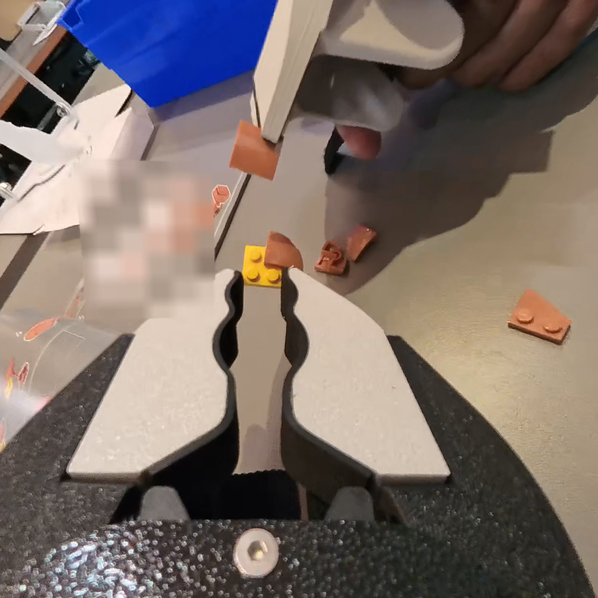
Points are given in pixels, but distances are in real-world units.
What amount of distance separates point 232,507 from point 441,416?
11.2 cm

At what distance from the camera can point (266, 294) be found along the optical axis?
197mm

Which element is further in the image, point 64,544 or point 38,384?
point 38,384

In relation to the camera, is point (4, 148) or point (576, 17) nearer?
point (576, 17)

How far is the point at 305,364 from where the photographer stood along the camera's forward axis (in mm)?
85

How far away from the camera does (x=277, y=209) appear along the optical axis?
225 millimetres

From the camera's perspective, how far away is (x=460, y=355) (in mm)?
144

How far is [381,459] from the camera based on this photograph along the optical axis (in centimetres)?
6.6

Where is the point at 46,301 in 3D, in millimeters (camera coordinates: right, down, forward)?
(-220, 3, 293)

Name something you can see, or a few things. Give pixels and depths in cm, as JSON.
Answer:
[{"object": "small yellow studded plate", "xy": [261, 268], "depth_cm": 14.3}, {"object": "grey tabletop", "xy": [533, 410], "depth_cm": 12.8}]

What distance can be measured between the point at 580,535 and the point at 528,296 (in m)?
0.074

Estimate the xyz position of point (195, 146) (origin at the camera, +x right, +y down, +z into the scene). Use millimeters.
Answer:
(-89, -127, 301)

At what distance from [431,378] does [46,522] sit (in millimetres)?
77

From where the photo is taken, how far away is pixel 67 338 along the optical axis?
0.625ft

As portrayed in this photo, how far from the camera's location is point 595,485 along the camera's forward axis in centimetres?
11.3

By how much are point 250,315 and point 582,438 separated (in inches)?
5.45

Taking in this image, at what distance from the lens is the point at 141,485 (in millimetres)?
58
